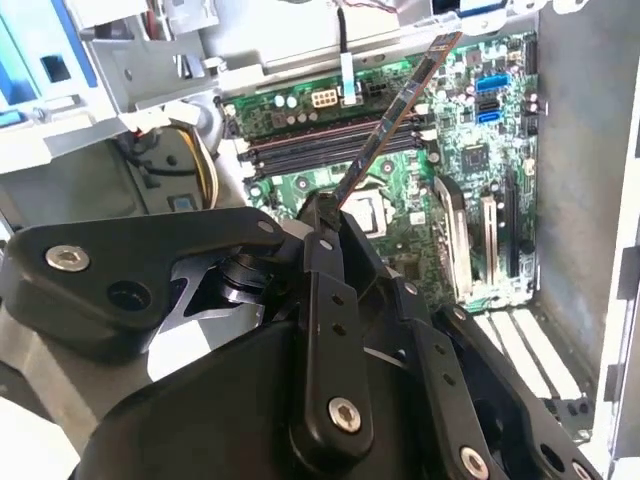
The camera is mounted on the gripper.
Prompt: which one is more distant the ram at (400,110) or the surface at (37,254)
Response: The ram at (400,110).

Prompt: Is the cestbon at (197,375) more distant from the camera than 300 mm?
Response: No cestbon in view.

